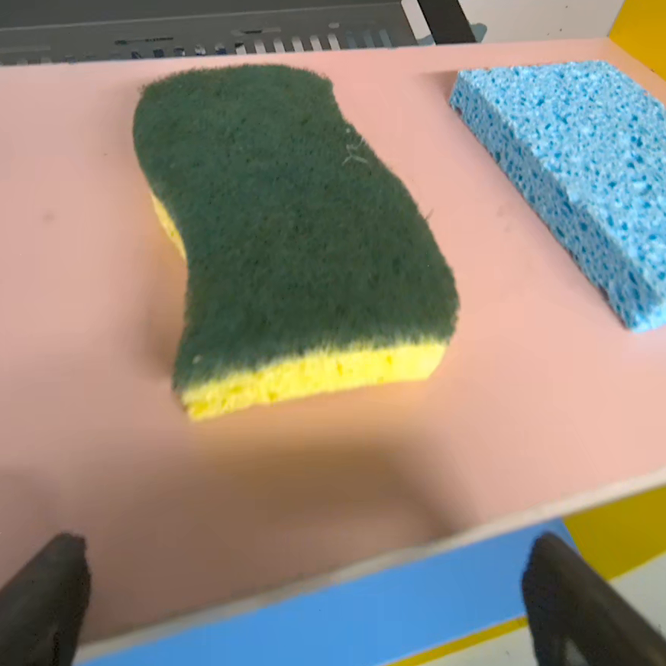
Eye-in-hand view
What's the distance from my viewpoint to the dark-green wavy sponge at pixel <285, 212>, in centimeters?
13.2
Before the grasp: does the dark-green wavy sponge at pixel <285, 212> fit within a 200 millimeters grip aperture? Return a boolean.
true
